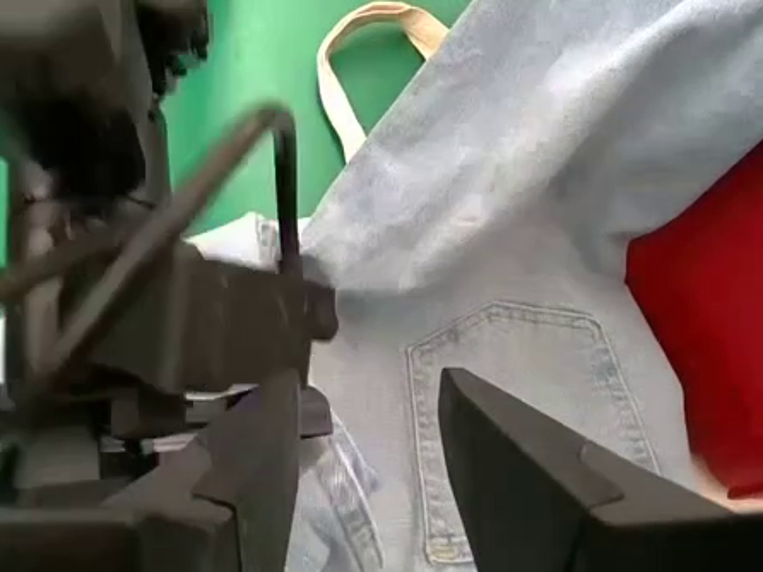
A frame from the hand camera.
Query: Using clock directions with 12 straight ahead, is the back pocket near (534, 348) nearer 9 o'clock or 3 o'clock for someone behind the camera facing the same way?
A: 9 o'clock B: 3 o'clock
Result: B
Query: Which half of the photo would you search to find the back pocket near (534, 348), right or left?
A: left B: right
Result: B
